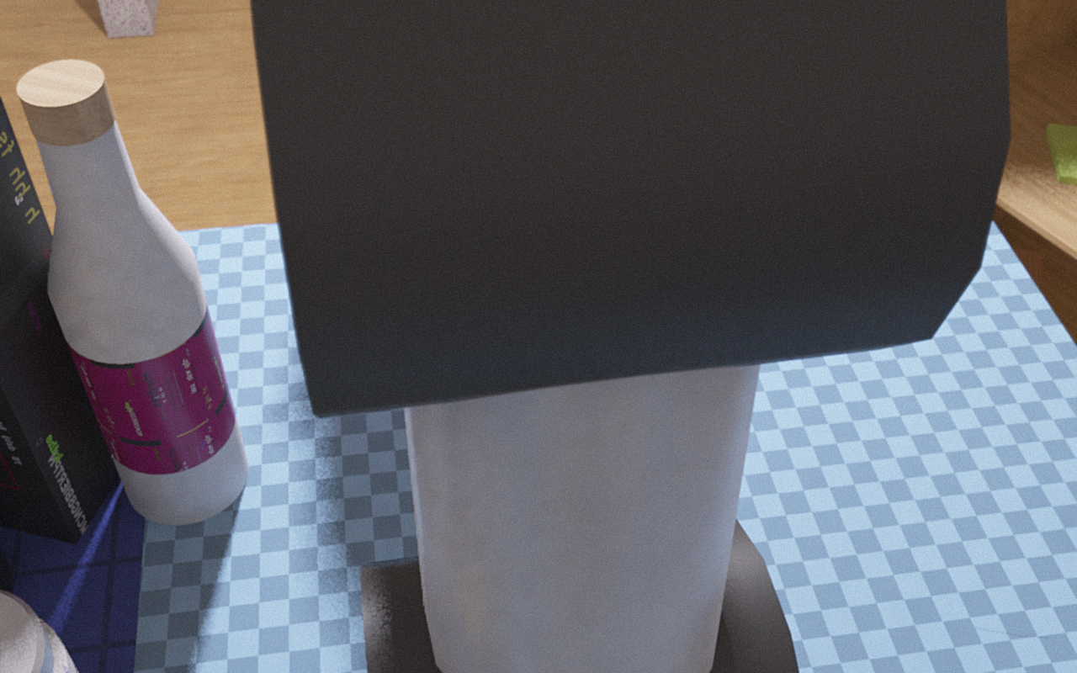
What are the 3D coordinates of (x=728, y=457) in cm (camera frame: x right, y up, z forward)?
(4.1, -2.6, 24.8)

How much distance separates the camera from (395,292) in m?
0.177

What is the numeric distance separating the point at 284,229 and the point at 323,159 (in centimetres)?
1.2

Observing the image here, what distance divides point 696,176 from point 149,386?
0.365 m

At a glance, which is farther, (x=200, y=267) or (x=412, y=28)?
(x=200, y=267)

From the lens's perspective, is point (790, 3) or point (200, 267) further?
point (200, 267)

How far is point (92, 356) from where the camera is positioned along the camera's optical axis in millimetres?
472

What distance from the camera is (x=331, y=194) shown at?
16.7 centimetres

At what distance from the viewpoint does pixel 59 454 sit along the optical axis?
51.5 centimetres

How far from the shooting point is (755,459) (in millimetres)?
591

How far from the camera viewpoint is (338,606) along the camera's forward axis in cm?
52.6

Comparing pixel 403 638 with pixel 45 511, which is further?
pixel 45 511

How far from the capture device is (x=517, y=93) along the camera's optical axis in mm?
169

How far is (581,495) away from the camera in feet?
0.765

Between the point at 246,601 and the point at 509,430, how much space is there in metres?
0.343

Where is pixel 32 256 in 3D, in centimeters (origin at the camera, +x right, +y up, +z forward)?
(-20.7, 3.3, 46.7)

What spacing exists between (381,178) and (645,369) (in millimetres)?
64
